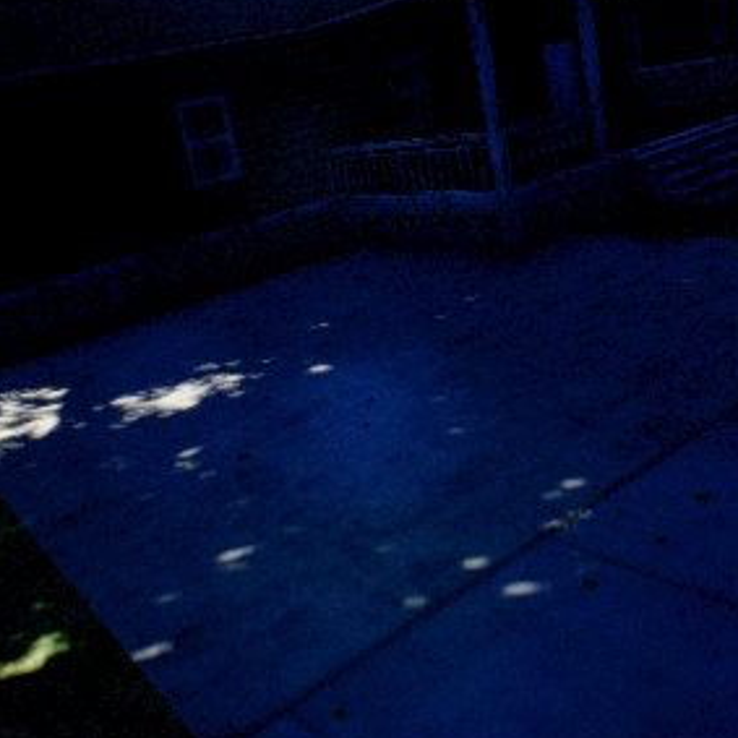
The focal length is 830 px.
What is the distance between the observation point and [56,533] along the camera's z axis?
741 cm

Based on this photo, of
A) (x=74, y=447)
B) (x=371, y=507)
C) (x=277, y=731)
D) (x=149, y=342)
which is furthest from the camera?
(x=149, y=342)

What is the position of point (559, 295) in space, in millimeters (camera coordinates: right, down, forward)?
(2490, -1018, 11145)

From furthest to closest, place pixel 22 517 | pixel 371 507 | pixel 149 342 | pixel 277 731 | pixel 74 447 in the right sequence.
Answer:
pixel 149 342 > pixel 74 447 > pixel 22 517 > pixel 371 507 > pixel 277 731

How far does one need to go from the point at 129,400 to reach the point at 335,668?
20.5 feet

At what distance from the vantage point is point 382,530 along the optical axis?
6.44 meters

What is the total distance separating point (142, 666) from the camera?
5.45 m

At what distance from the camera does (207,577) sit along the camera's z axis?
628 cm

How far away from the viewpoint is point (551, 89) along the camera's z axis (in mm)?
20475

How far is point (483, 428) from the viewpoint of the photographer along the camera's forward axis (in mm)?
7757

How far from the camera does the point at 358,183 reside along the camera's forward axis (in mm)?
17441

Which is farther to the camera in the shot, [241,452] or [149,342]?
[149,342]

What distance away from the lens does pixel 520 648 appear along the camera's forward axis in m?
4.93

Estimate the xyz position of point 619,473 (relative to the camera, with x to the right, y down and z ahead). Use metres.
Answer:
(1.88, 0.75, 6.58)

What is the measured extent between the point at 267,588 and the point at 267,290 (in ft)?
30.8

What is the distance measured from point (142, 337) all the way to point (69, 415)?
3.20 meters

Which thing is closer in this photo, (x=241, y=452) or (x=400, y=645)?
(x=400, y=645)

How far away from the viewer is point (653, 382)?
802 centimetres

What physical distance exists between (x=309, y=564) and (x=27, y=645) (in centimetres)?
201

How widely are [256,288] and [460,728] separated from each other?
11549 millimetres

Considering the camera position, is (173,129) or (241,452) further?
(173,129)

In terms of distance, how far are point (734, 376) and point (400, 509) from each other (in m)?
3.42

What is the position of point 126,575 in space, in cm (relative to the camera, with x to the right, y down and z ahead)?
(-187, 154, 652)
